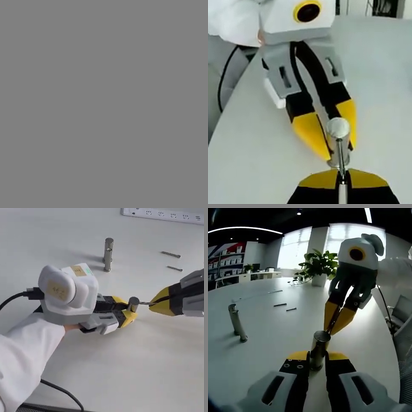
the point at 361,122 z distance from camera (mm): 199
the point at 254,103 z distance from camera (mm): 246
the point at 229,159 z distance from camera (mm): 184
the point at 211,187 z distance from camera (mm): 157
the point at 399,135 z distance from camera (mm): 177
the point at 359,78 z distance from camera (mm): 257
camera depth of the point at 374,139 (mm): 180
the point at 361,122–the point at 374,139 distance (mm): 29
